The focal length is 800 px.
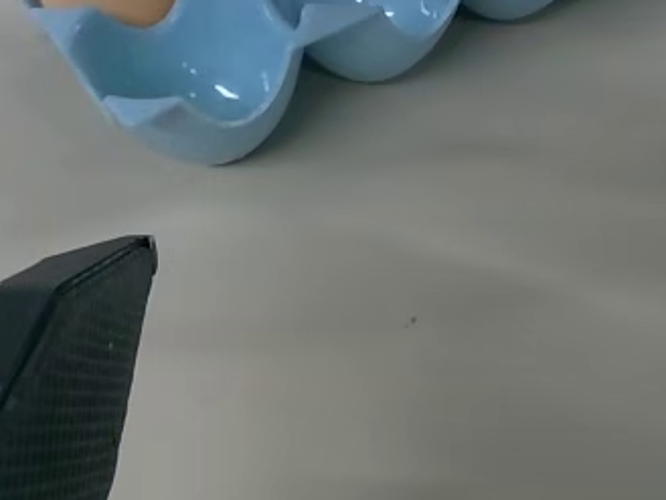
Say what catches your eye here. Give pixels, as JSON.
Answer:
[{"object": "blue egg carton", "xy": [207, 104]}]

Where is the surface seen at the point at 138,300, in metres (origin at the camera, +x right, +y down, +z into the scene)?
(-0.024, 0.006, 0.100)

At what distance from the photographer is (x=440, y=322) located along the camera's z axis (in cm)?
14.8

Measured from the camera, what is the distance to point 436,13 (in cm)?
18.8

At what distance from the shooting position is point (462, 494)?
120 millimetres

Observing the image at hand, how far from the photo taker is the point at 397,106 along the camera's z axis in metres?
0.209

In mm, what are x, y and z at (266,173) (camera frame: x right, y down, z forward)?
(-16, -19, 197)

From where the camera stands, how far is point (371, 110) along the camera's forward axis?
20.9 cm

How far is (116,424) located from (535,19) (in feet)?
0.607

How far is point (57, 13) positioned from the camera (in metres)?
0.183

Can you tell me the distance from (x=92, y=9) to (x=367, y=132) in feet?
0.235

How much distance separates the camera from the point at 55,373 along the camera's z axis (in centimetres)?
7.3

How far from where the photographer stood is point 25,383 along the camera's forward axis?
0.067 m

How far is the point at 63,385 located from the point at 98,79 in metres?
0.121
